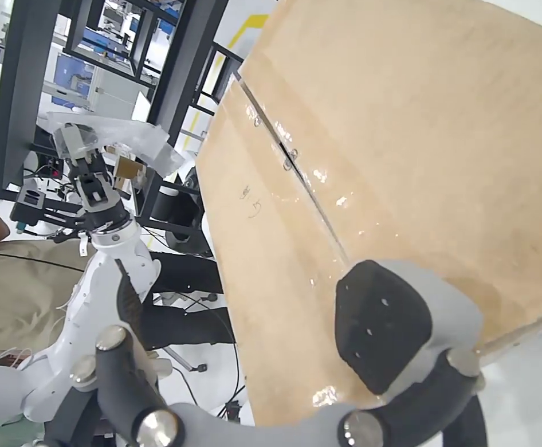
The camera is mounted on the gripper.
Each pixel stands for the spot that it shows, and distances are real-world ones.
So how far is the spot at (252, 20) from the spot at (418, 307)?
101.4 inches
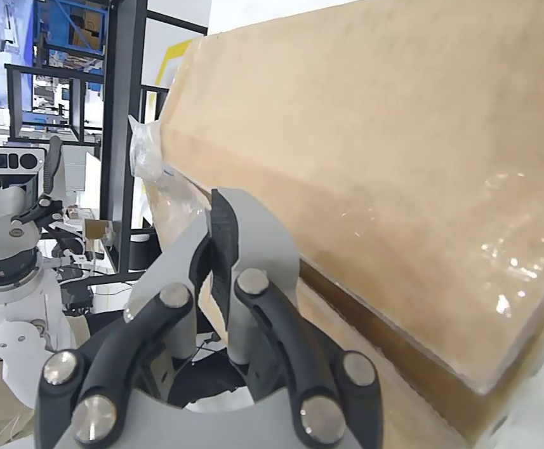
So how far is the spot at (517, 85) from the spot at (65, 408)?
5.9 inches
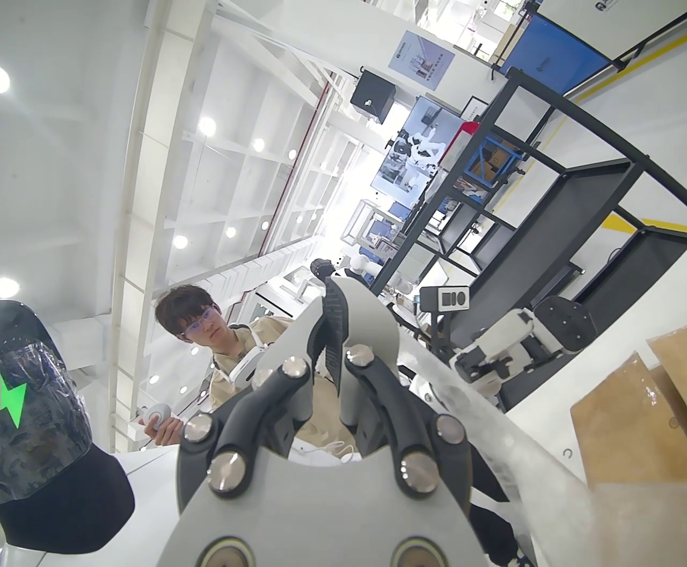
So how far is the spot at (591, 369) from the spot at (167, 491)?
30.2 inches
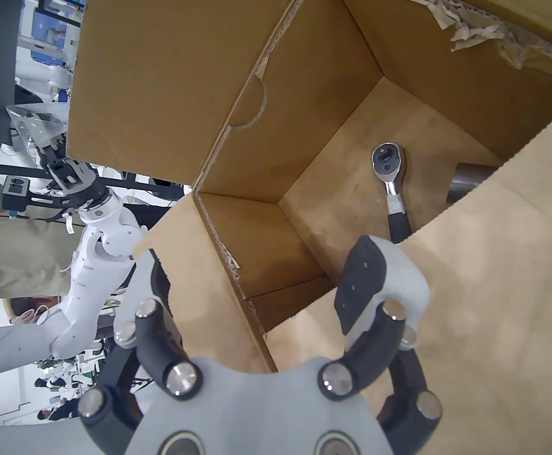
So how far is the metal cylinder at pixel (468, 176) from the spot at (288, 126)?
7.2 inches
